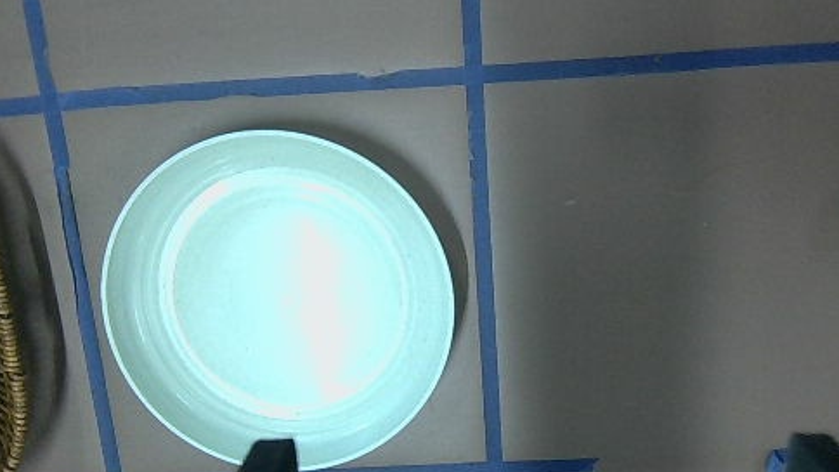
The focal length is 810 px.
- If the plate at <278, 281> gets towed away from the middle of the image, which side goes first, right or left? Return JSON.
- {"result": "left"}
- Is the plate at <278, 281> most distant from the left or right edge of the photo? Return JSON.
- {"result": "right"}
